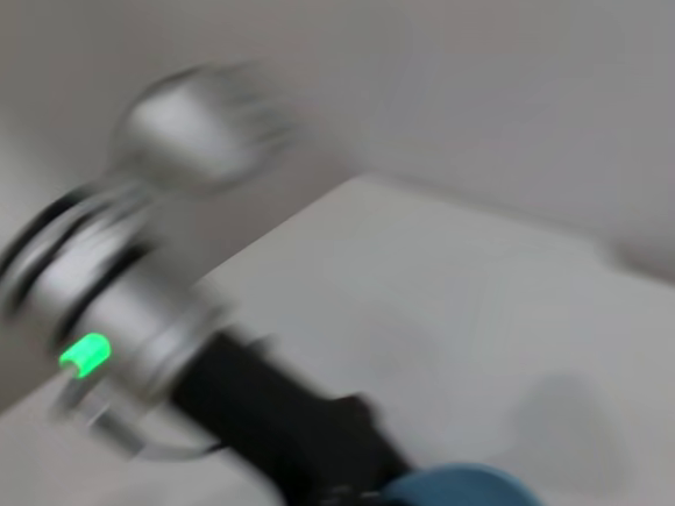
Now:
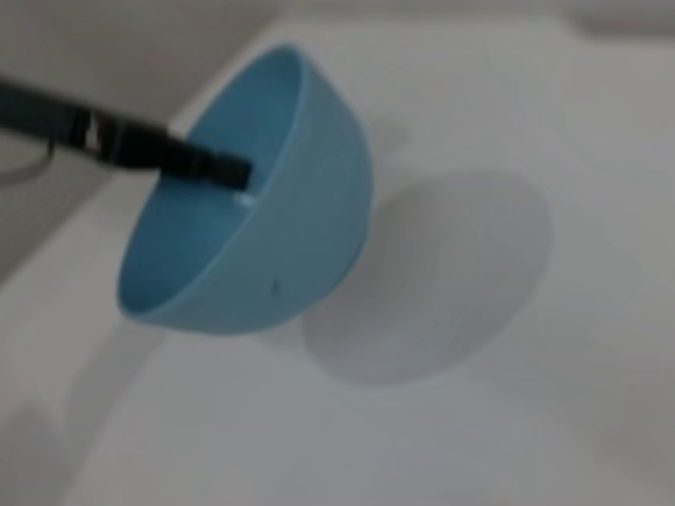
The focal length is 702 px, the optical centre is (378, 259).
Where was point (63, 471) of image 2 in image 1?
out of view
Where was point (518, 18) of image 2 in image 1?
[548, 228]
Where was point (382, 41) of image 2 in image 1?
[426, 215]
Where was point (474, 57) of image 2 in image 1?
[505, 250]
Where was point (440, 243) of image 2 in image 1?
[457, 414]
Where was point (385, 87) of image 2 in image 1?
[424, 258]
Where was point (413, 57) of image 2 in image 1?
[452, 237]
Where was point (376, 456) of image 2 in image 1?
out of view
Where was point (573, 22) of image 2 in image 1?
[593, 243]
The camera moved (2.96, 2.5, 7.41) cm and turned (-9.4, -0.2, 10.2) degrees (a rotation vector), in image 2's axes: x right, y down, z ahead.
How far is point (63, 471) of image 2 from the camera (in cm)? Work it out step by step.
Match in image 1: out of view, so can't triangulate
Depth by eye ≈ 47.4 cm
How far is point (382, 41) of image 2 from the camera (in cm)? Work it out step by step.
Match in image 1: (426, 215)
Lens distortion: small
Corrected for the turn = (426, 215) rotated by (9.4, 0.2, -10.2) degrees = (411, 89)
Parallax in y = 89 − 41 = 48 px
Pixels from centre = 89 − 259 = -170 px
Depth = (focal length × move down − pixels from centre × move ahead) ÷ parallax = (702 × 2.5 − (-170) × 7.41) ÷ 48 = (1755 − (-1259.7)) ÷ 48 = 3014.7 ÷ 48 = 62.8 cm
